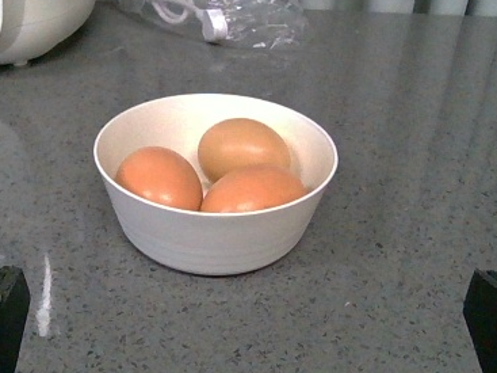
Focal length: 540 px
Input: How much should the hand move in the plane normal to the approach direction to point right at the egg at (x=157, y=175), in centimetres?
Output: 2.5 centimetres left, then 6.4 centimetres down
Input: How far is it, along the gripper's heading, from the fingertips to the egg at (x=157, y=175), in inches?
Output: 5.6 inches
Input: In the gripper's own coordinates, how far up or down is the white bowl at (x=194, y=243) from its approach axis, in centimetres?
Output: 7.8 centimetres down
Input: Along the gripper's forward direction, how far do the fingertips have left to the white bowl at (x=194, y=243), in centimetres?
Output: 11.0 centimetres
